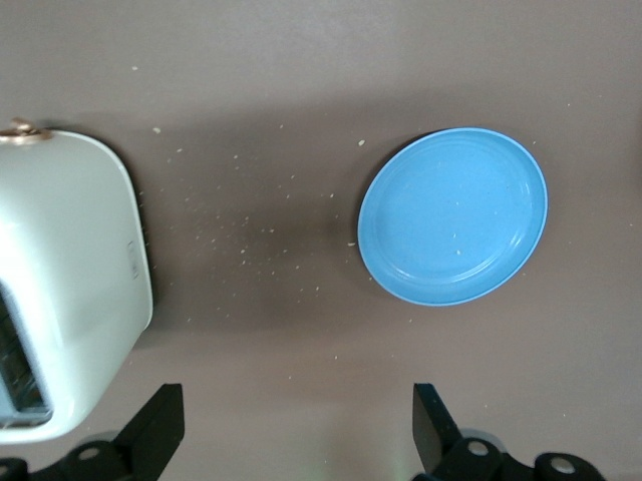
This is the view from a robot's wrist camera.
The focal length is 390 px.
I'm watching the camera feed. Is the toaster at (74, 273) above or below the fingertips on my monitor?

Above.

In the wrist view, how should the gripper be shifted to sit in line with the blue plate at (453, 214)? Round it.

Right 6 inches, up 3 inches.

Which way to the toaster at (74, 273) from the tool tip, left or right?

Left.

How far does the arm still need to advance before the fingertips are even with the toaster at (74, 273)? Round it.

5 inches.

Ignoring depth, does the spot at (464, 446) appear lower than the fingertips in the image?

Yes.

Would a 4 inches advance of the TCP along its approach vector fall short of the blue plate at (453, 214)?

Yes.

